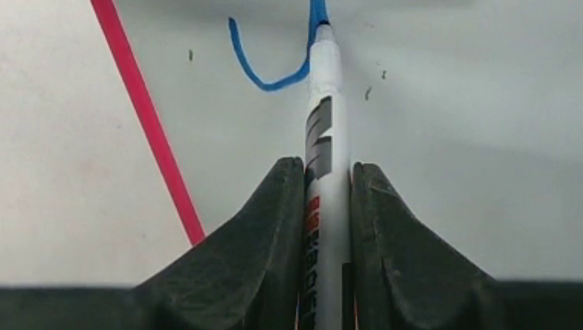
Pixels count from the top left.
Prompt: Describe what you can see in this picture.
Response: Your dark gripper fingers hold a white marker against a pale surface that has a curved blue line, a straight red stripe and a few small dark specks on it.

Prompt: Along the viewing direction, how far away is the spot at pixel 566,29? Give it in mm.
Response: 170 mm

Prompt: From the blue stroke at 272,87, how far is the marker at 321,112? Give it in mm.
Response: 49 mm

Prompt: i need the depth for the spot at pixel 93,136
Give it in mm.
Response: 430 mm

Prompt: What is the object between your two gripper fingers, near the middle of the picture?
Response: It is a white marker with dark and orange-red printing on it.

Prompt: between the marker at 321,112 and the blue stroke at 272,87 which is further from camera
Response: the blue stroke

